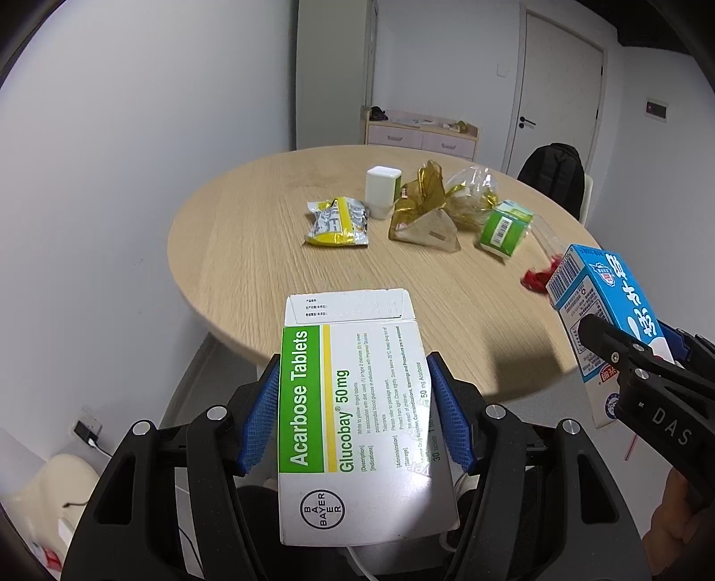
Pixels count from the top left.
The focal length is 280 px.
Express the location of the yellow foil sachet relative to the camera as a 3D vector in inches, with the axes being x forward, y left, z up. 12.5, 0.8, 3.3
